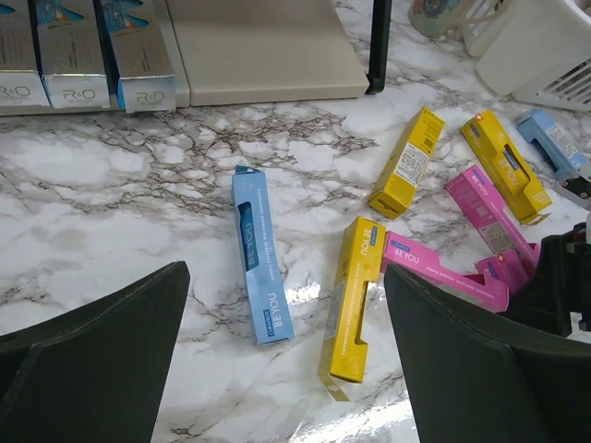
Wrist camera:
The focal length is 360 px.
If we cropped this photo down to only its right half, would the yellow carton @ (392, 194) still be in it? Yes.
If I add a logo on one half, which half keeps it off the pink carton @ (481, 290), left or right? Left.
The pink carton @ (481, 290) lands on which side, right or left, if the image is flipped top-to-bottom? Right.
